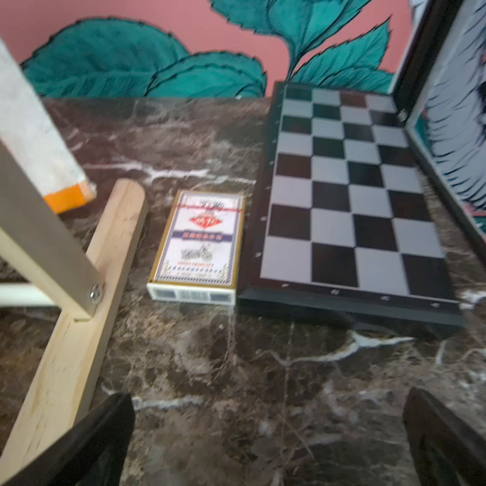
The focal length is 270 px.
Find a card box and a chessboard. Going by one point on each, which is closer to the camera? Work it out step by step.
Card box: at (199, 246), depth ≈ 19.8 cm
Chessboard: at (351, 197), depth ≈ 22.2 cm
Compare the depths: 19.8 < 22.2
Answer: card box
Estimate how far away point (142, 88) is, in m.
0.372
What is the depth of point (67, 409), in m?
0.143
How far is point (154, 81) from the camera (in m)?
0.367
